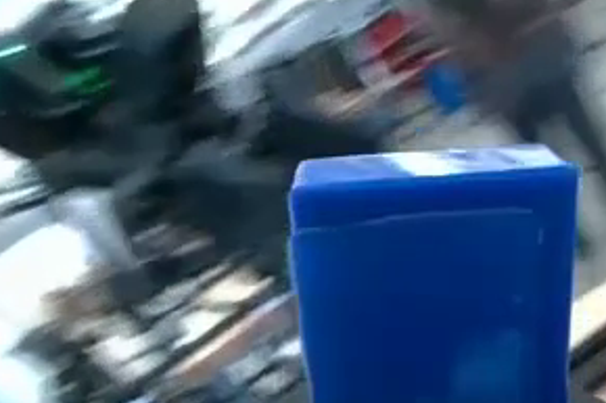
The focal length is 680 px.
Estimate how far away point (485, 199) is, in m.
0.08
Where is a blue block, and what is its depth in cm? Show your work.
Location: (431, 243)
Edge pixels: (309, 365), (568, 353)
Size in pixels = √((568 - 309)² + (365 - 353)²) = 259 px
True size ≈ 3.4 cm
Distance = focal length · true size / size in pixels = 680 · 3.4 / 259 = 8.9 cm
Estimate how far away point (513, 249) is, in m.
0.08
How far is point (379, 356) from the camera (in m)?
0.09
